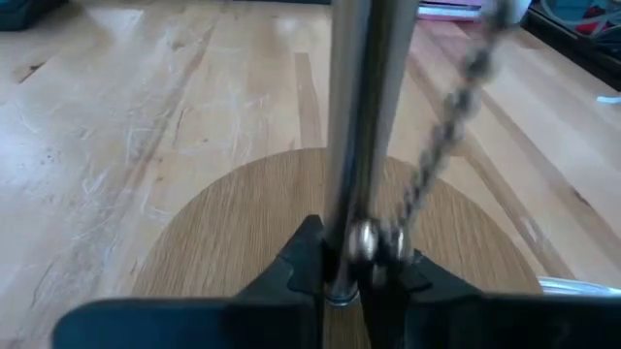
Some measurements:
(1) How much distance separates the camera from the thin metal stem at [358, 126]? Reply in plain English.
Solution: About 65 millimetres.
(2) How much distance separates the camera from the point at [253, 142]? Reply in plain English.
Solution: About 221 millimetres.
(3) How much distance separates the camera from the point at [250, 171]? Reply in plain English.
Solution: About 194 millimetres.
